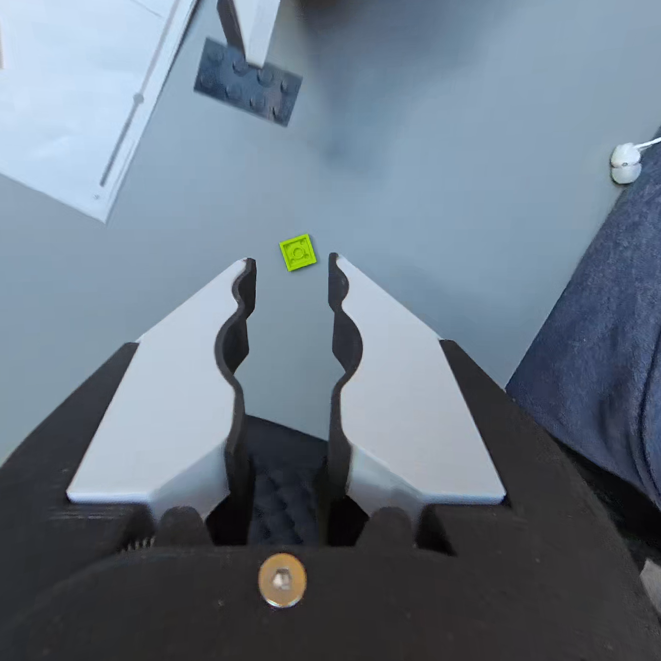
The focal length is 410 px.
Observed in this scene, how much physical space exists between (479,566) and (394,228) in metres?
0.186

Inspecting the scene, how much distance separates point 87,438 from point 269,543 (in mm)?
220

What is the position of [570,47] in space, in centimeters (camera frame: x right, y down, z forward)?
(12.0, -14.5, 20.6)

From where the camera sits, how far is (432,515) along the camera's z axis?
0.066 metres

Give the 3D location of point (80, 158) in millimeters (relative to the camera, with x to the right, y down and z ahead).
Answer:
(-122, -84, 180)

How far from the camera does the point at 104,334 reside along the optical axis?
0.699 ft

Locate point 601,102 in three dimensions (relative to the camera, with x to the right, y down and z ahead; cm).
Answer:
(14.2, -12.2, 21.9)

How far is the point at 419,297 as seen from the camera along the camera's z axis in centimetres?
24.1

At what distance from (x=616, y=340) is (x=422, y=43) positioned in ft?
0.622

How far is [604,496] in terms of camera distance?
44.4 centimetres

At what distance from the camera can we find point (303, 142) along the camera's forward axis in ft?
0.650

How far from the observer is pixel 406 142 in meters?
0.208

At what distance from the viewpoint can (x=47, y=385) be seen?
0.712ft

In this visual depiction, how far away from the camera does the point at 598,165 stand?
23.2cm

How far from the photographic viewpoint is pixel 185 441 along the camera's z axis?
7.2cm
